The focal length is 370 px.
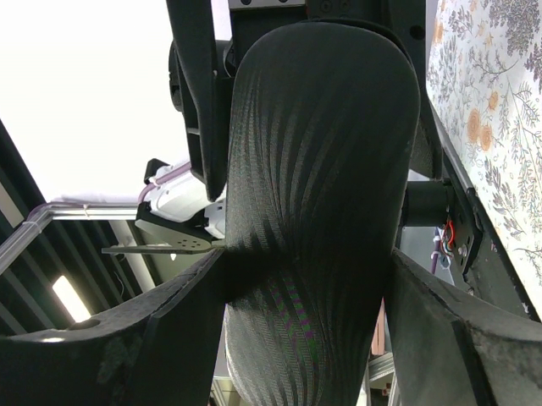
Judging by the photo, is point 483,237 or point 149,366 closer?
point 149,366

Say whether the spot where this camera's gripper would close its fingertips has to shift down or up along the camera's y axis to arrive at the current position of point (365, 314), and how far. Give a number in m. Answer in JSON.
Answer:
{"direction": "down", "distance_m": 0.018}

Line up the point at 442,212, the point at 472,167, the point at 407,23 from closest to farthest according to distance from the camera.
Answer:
the point at 407,23
the point at 472,167
the point at 442,212

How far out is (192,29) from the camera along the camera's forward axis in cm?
17.8

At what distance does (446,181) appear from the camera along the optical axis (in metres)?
0.46

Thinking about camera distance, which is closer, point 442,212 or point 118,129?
point 442,212

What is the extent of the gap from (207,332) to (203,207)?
0.41m

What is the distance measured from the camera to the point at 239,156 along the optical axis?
0.12m

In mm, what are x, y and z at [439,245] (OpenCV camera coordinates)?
(255, 65, 532)

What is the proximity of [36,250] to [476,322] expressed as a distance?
355.5cm

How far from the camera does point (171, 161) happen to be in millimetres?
906

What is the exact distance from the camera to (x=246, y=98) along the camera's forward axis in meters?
0.11

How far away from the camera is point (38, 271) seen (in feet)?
9.99

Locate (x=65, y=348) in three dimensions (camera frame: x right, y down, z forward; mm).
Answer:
(-27, 20, 52)

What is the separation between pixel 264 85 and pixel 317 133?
21mm

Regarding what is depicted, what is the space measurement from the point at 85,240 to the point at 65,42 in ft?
10.29

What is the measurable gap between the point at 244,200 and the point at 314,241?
0.03m

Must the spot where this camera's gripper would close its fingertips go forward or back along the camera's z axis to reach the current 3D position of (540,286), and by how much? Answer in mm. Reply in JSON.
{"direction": "forward", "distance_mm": 115}

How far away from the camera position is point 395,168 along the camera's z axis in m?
0.11

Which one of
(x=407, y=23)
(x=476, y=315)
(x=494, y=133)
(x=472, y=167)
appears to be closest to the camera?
(x=476, y=315)

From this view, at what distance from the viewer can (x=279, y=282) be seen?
12.1 cm

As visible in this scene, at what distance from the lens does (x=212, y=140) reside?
151 mm

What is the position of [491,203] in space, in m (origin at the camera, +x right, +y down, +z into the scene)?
(0.227, 0.000, 0.356)

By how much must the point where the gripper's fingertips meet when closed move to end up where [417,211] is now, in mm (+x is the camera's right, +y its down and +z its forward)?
(177, -8, 312)

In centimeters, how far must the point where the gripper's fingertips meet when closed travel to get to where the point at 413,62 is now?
10.7

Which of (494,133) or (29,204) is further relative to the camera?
(29,204)

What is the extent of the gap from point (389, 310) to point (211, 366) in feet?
0.20
